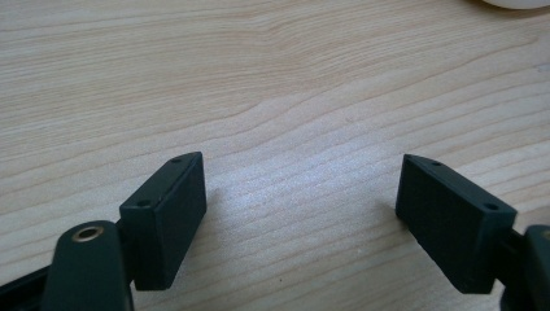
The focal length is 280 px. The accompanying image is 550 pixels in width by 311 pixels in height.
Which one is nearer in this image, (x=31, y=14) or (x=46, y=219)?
(x=46, y=219)

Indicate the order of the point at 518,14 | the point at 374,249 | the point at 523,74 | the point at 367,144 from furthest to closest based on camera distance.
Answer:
the point at 518,14
the point at 523,74
the point at 367,144
the point at 374,249

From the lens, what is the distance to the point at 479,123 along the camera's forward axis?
0.407 feet

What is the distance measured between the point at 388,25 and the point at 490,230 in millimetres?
132

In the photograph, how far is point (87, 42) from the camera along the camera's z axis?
0.147 meters

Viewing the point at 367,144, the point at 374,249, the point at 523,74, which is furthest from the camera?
the point at 523,74

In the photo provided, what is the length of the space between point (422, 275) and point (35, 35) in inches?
8.38

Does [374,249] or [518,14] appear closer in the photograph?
[374,249]

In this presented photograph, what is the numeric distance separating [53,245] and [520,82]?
21.2 centimetres

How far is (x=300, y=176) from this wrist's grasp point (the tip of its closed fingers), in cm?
0.2

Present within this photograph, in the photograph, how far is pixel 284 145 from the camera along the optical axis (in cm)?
11.8

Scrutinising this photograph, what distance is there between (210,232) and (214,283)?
17 millimetres

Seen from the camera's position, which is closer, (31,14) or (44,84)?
(44,84)

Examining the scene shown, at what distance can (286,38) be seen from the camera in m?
0.151

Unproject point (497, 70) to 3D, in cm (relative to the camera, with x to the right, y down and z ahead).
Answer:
(11.2, -4.3, 14.0)

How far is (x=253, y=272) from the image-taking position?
94 millimetres

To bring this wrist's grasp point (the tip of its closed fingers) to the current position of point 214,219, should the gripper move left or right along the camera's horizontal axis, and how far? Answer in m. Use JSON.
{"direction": "left", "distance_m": 0.032}

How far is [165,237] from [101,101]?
0.311 ft

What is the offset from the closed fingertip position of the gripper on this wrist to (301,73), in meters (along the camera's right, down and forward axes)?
(0.003, -0.048, 0.025)

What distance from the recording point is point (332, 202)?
0.348 feet

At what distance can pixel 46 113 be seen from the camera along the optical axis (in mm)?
125

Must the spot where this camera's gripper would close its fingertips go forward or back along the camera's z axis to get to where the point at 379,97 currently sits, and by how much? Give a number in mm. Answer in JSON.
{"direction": "forward", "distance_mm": 18}

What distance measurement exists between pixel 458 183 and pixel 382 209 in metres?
0.036

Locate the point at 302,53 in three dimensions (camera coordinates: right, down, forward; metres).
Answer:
(0.014, -0.053, 0.145)

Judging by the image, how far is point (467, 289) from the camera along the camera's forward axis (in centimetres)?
6.6

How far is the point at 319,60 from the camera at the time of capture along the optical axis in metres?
0.143

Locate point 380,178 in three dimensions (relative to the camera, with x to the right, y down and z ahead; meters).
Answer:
(0.042, 0.009, 0.111)
